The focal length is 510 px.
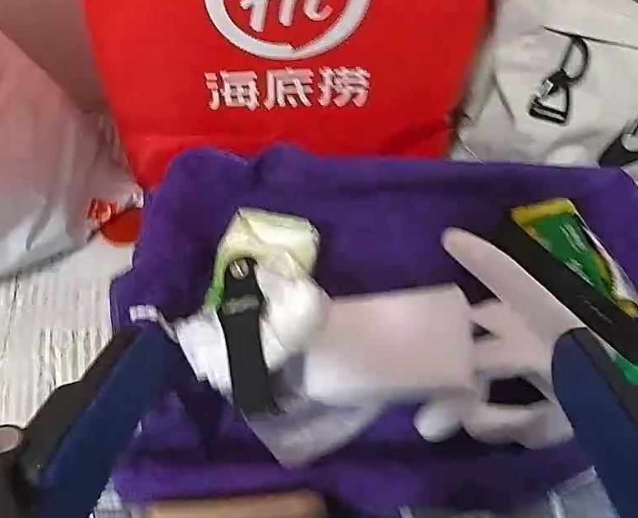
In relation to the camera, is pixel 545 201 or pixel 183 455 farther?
pixel 545 201

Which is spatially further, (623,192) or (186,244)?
(623,192)

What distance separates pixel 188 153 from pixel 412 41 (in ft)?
0.519

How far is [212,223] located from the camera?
0.321 meters

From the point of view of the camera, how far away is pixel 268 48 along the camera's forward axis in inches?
10.40

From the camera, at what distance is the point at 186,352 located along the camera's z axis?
27.1 cm

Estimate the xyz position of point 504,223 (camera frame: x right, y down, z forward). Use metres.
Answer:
(0.122, -0.022, 0.323)

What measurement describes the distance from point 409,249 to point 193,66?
18.0 centimetres

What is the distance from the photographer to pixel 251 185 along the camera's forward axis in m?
0.331

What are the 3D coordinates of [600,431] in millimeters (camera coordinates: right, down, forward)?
(53, 36, 85)

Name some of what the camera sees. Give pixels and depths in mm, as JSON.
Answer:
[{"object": "pale wad", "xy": [272, 235], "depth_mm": 306}, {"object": "purple towel", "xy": [387, 195], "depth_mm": 350}, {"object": "white block", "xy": [387, 343], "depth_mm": 244}, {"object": "white glove", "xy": [495, 320], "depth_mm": 274}, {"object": "black strap", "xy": [244, 343], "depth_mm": 265}, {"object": "green packet", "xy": [580, 262], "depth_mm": 293}]

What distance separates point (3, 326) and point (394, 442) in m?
0.254

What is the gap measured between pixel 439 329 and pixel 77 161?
247mm

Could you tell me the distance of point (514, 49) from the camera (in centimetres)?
31.7

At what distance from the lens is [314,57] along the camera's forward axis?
272 millimetres

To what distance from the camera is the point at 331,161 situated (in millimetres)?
334

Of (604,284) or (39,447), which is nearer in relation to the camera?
(39,447)

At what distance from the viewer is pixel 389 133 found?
1.075ft
